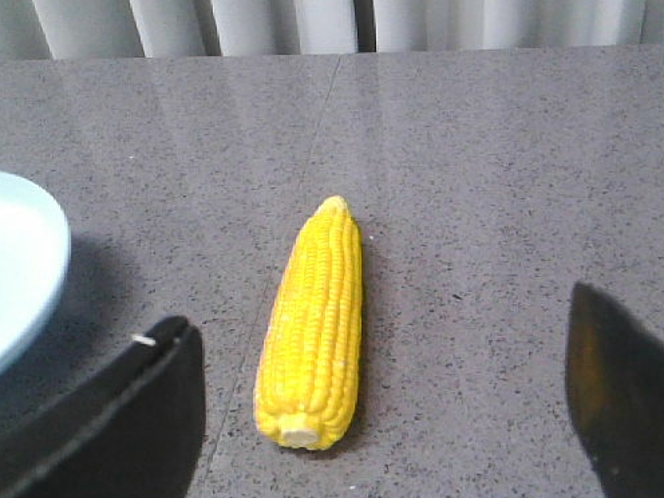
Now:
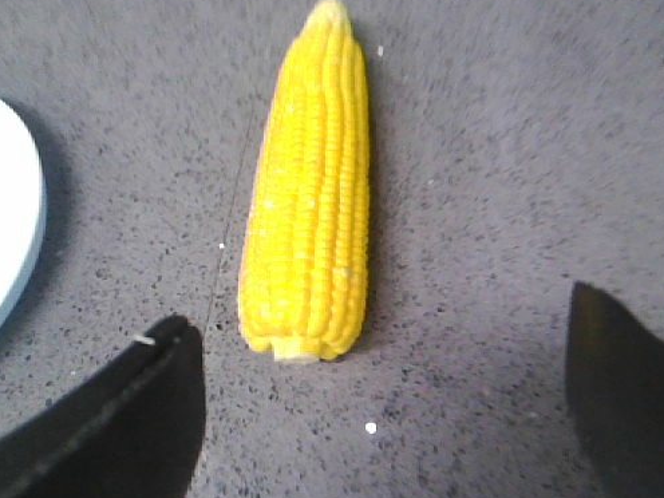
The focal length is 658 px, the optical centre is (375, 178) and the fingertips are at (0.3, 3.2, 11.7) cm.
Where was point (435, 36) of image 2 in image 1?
[413, 228]
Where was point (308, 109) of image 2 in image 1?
[318, 256]
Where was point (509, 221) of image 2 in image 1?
[472, 353]
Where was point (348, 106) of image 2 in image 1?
[348, 258]
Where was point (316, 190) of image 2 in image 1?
[322, 307]
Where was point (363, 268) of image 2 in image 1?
[356, 367]
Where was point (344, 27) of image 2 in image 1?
[346, 212]
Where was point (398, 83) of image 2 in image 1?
[384, 259]
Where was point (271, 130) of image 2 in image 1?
[288, 273]
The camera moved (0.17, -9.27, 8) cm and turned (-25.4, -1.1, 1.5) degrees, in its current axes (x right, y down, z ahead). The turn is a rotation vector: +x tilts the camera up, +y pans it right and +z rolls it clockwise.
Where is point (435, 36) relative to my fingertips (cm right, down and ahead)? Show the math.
In image 1: (413, 228)
Lens distortion: small
Without the rotation = (413, 228) rotated by (25.4, 1.1, -1.5) degrees = (426, -77)
Disparity in y = -77 - 36 = -113 px
Pixels from centre = -77 - 178 = -255 px
Depth = (focal length * move down - pixels from centre * move ahead) / disparity = (658 * (-9.27) - (-255) * 8) / (-113) = (-6099.66 - (-2040)) / (-113) = -4059.66 / (-113) = 35.9 cm
Right of the camera = (x - centre x) * depth / focal length = (435 - 375) * 35.9 / 658 = 3.3 cm
Down from the camera = (y - centre y) * depth / focal length = (36 - 178) * 35.9 / 658 = -7.7 cm
Offset = (right, down, depth) - fingertips = (3.3, -7.7, 35.9) - (0.3, 3.2, 11.7) = (3.0, -10.9, 24.2) cm
Between the fingers? no
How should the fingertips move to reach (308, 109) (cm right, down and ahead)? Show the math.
In image 1: (318, 256)
Lens distortion: small
Without the rotation = (318, 256) rotated by (25.4, 1.1, -1.5) degrees = (327, -42)
Disparity in y = -42 - 109 = -151 px
Pixels from centre = -42 - 178 = -220 px
Depth = (focal length * move down - pixels from centre * move ahead) / disparity = (658 * (-9.27) - (-220) * 8) / (-151) = (-6099.66 - (-1760)) / (-151) = -4339.66 / (-151) = 28.7 cm
Right of the camera = (x - centre x) * depth / focal length = (308 - 375) * 28.7 / 658 = -2.9 cm
Down from the camera = (y - centre y) * depth / focal length = (109 - 178) * 28.7 / 658 = -3.0 cm
Offset = (right, down, depth) - fingertips = (-2.9, -3.0, 28.7) - (0.3, 3.2, 11.7) = (-3.2, -6.2, 17.0) cm
Between the fingers? no
